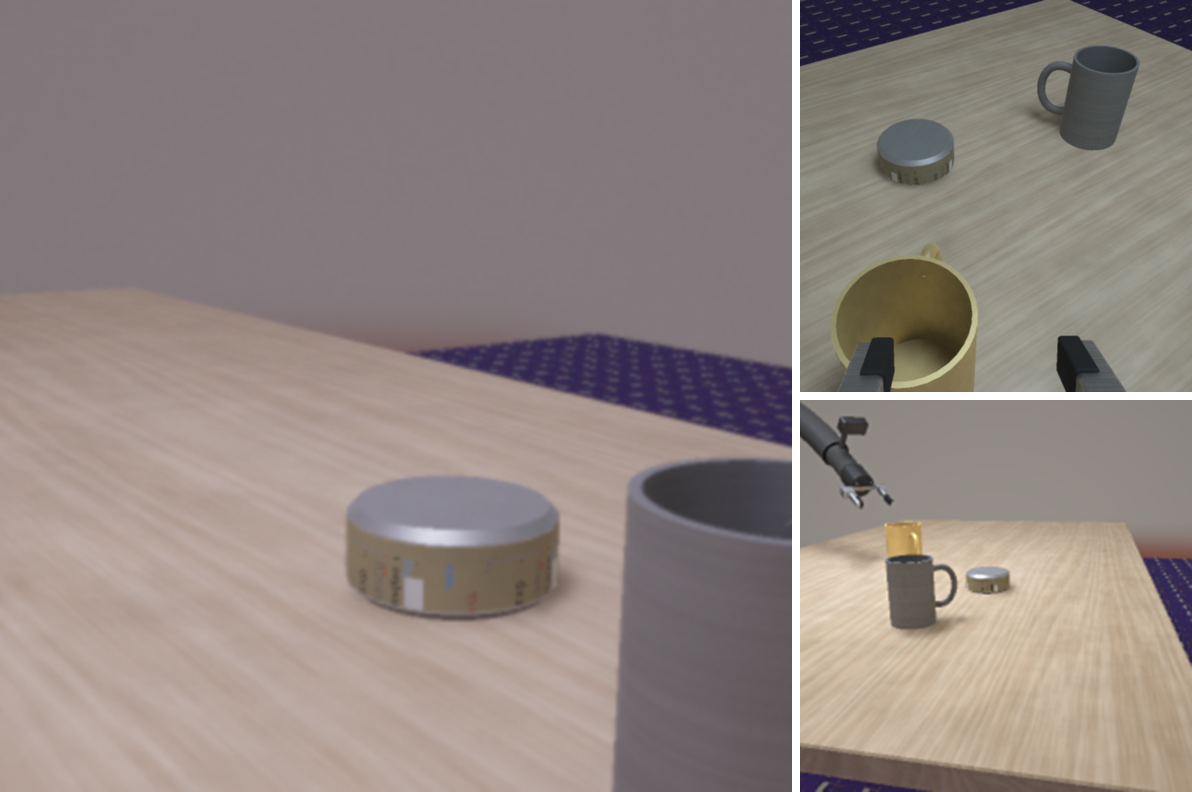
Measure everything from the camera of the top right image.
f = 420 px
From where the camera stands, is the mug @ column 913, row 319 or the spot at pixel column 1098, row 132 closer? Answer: the mug @ column 913, row 319
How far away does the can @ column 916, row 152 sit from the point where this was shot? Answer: 434 millimeters
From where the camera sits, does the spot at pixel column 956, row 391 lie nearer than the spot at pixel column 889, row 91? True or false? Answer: true
